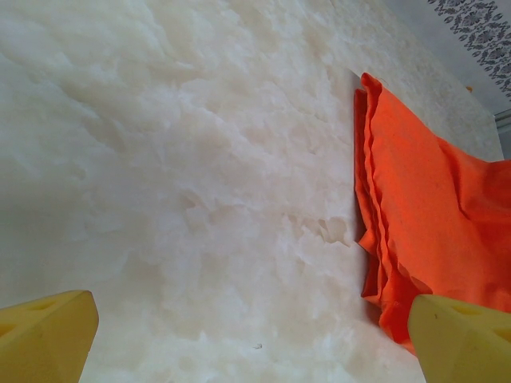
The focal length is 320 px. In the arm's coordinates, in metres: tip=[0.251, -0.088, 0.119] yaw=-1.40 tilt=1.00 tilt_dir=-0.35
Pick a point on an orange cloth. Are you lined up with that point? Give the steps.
Orange cloth: at (435, 203)
Spot straight below the gripper: (134, 309)
Offset right in the picture ≈ 0.351 m
Offset up in the picture ≈ 0.129 m
Picture right, in the arm's axes = (cos(yaw), sin(yaw)) = (cos(-1.40), sin(-1.40)) = (0.170, -0.985)
Picture up, in the arm's axes = (-sin(yaw), cos(yaw)) = (0.985, 0.170)
Move = offset right × picture right + offset up × picture up = 0.351 × (0.170, -0.985) + 0.129 × (0.985, 0.170) = (0.187, -0.324) m
Target = tip + move = (0.251, -0.088) + (0.187, -0.324) = (0.438, -0.412) m
Length of the move = √(0.187² + (-0.324)²) = 0.374 m
Lined up (within 0.02 m)? 0.374 ≥ 0.02, so no
